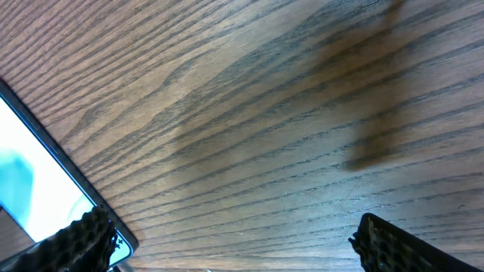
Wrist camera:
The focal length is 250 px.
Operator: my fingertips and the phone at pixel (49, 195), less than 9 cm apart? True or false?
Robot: False.
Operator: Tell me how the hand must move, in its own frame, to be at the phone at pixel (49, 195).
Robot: 14.5 cm left, 4.7 cm down, 7.6 cm forward.
